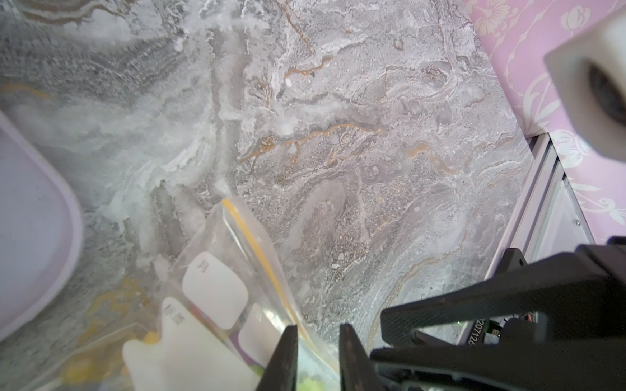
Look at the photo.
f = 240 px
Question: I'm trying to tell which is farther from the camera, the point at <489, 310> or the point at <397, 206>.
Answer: point at <397, 206>

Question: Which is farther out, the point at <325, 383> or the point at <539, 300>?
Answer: point at <325, 383>

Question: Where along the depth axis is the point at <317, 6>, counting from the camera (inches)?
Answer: 7.1

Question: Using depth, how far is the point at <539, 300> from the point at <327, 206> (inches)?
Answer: 4.4

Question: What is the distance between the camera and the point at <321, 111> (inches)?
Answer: 6.7

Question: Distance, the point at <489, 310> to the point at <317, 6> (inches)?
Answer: 8.1

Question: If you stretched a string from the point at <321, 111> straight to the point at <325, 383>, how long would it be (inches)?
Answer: 6.5

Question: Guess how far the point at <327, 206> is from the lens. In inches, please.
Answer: 6.4

